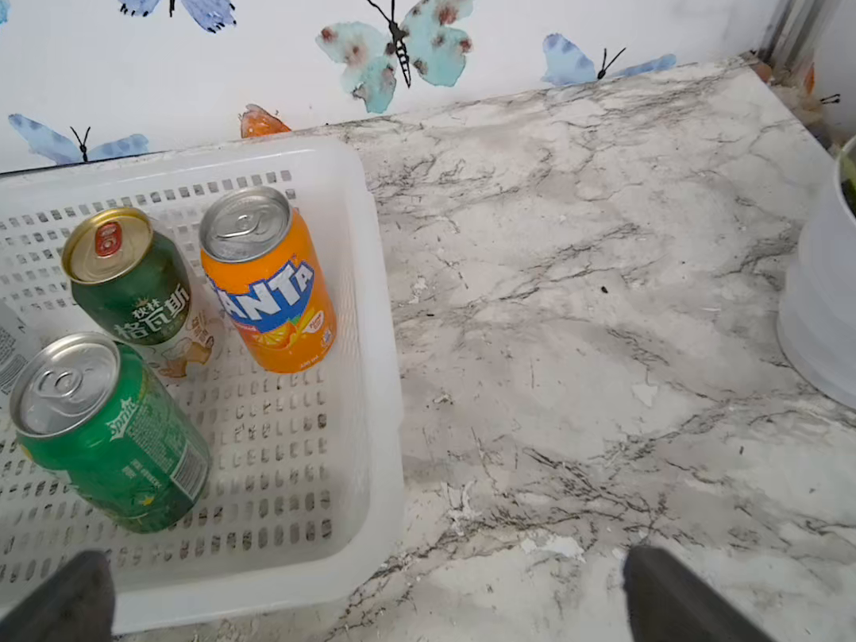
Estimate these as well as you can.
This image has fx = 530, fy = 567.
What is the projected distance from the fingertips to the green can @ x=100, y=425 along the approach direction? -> 126 mm from the fingertips.
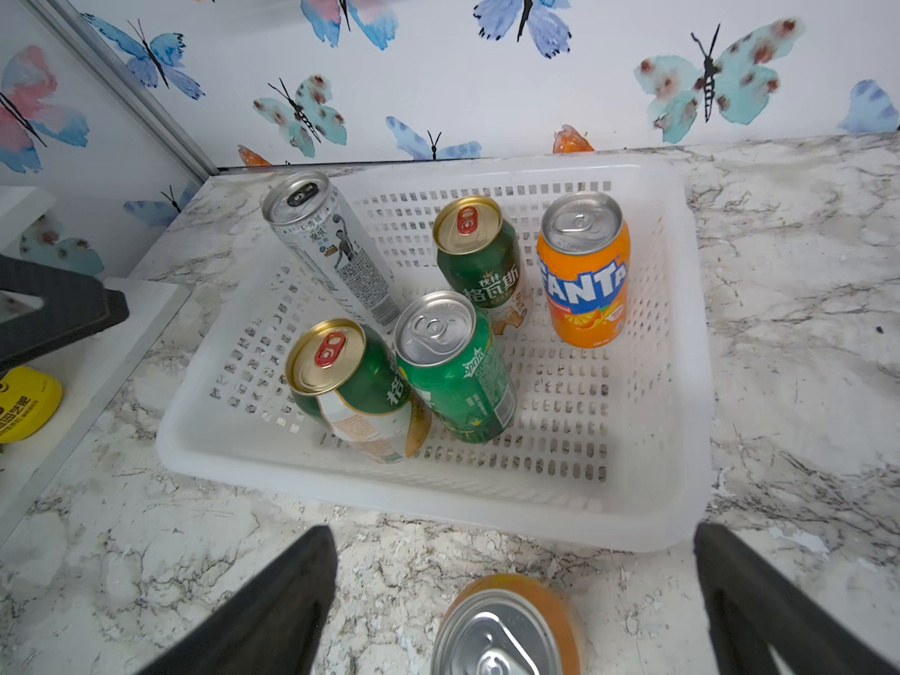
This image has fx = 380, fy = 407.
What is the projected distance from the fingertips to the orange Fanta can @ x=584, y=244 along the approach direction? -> 178 mm from the fingertips.
